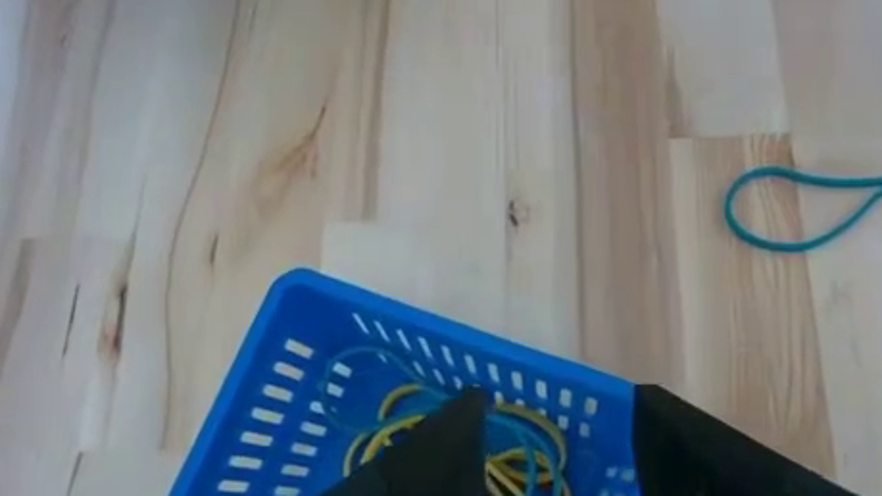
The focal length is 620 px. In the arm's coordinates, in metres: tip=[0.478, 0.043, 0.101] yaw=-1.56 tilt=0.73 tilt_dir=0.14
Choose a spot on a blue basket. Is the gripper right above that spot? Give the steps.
Blue basket: pixel (266, 454)
Where the gripper would land: (577, 473)
Gap right in the image ≈ -0.091 m
Gap up in the image ≈ 0.004 m
Image right, in the arm's axes = (cos(yaw), sin(yaw)) = (cos(-1.56), sin(-1.56)) = (0.011, -1.000)
Image up, in the arm's axes = (-sin(yaw), cos(yaw)) = (1.000, 0.011)
Move = gap right × image right + gap up × image up = -0.091 × (0.011, -1.000) + 0.004 × (1.000, 0.011) = (0.003, 0.091) m
Goal = tip + move = (0.478, 0.043) + (0.003, 0.091) = (0.481, 0.134) m
Distance to move = √(0.003² + 0.091²) = 0.091 m
Lined up (within 0.02 m)? 0.091 ≥ 0.02, so no
